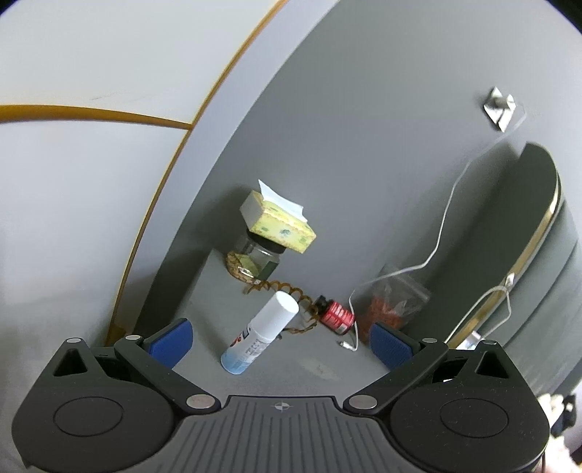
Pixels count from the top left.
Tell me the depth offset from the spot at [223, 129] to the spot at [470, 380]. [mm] Approximately -406 mm
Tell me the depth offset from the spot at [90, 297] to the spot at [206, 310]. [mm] Approximately 87 mm
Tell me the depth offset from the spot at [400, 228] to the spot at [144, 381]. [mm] Approximately -524 mm
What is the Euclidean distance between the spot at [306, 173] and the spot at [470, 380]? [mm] Approximately 521 mm
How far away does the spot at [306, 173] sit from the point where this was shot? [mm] Approximately 538 mm
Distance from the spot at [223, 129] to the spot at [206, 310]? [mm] Approximately 321 mm
